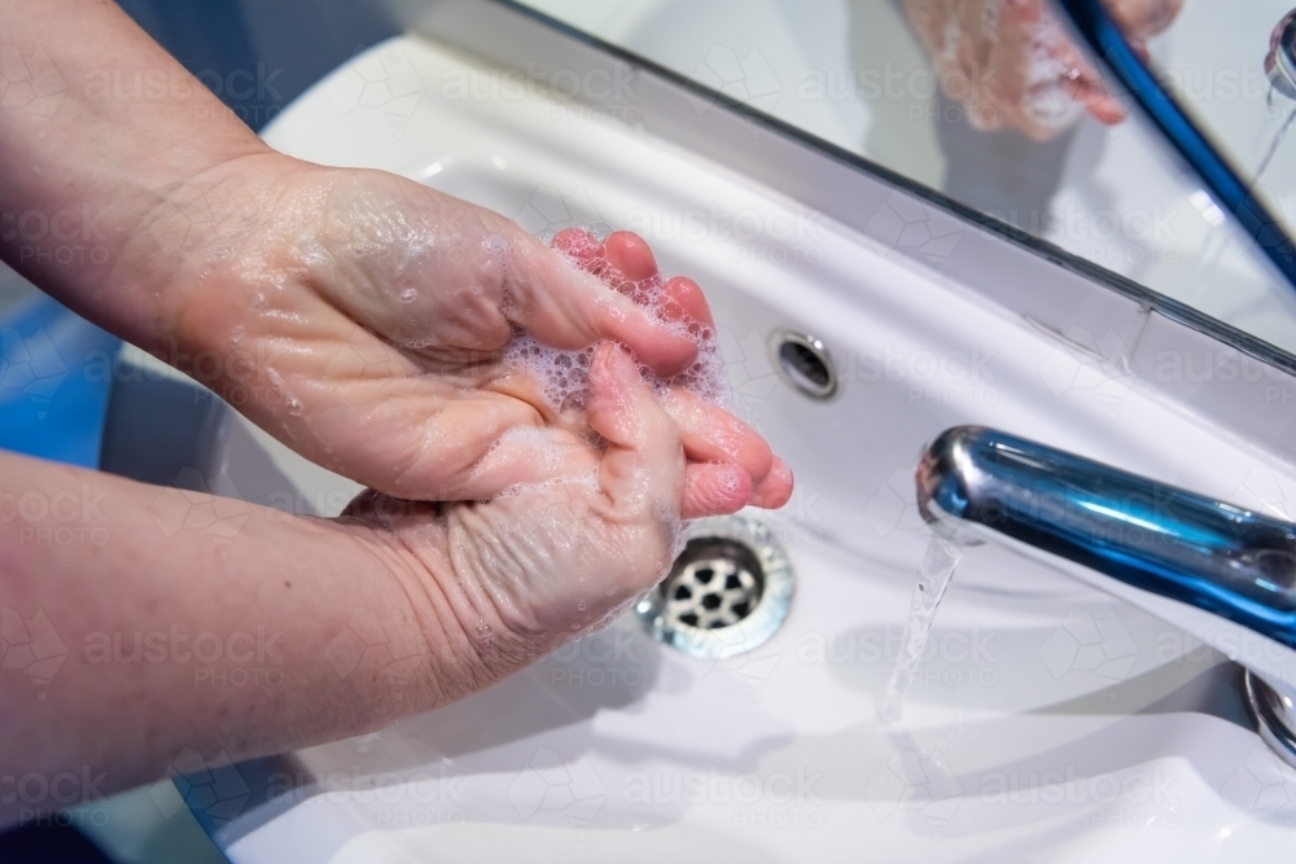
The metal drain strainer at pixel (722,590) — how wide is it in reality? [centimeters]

approximately 6.2 cm

